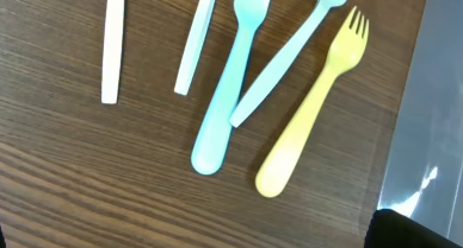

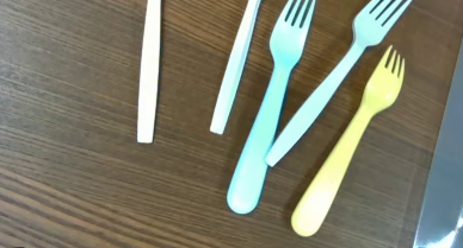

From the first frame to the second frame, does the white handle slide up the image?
no
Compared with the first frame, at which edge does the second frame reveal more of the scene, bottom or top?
top
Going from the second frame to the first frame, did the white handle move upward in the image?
yes
